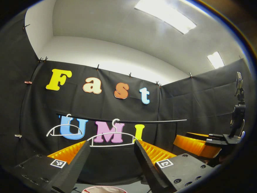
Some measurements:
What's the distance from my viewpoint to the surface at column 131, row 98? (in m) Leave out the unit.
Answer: 1.310
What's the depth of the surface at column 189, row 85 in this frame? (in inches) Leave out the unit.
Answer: 44.6
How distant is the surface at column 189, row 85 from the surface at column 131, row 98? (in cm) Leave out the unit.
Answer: 89.3
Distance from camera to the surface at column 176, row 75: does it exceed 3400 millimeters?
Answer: no
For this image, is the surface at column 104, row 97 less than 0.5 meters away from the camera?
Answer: no
